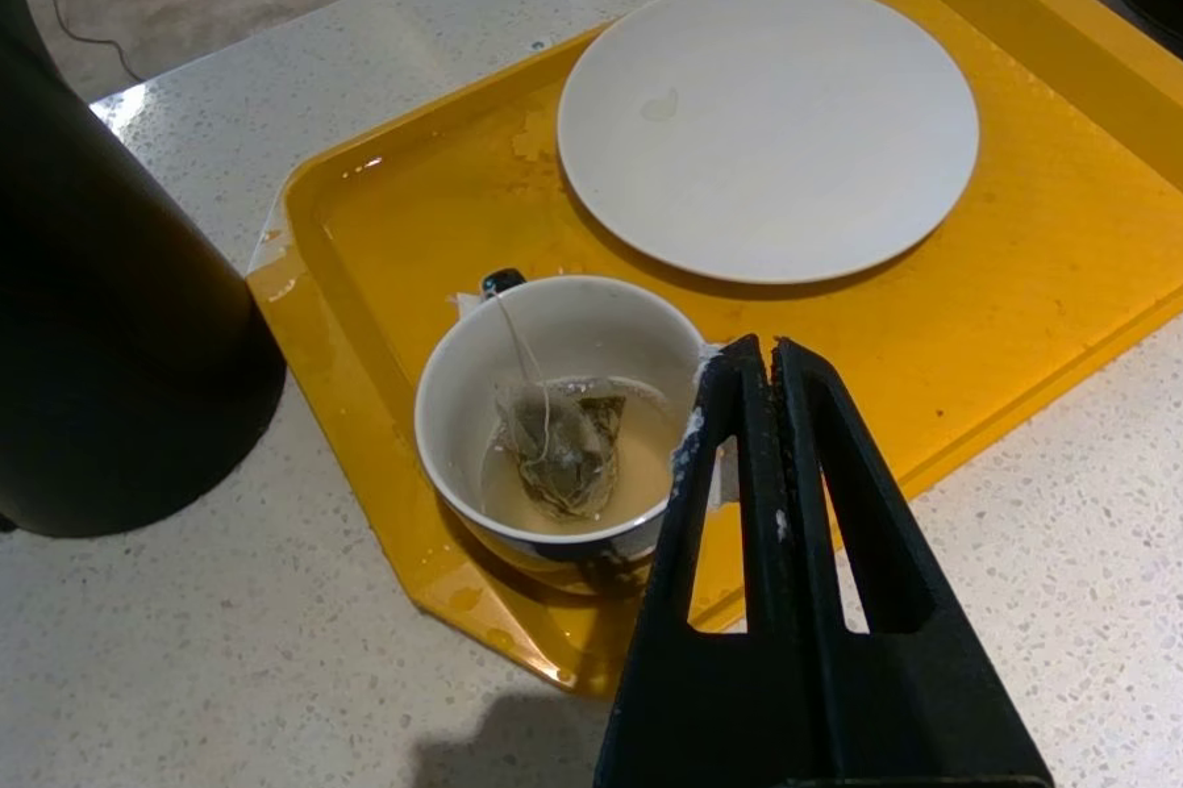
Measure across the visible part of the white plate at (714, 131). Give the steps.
Actual size ≈ 20.0 cm
Edges: (558, 131), (978, 131)
Size in pixels = 978 - 558 = 420 px
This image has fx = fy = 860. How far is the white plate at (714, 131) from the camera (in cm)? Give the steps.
Depth = focal length * actual size / size in pixels = 860 * 20.0 / 420 = 41.0 cm
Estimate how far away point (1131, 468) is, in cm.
34.4
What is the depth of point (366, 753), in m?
0.293
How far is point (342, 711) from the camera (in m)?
0.299
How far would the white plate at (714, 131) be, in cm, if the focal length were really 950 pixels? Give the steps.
Depth = focal length * actual size / size in pixels = 950 * 20.0 / 420 = 45.2 cm
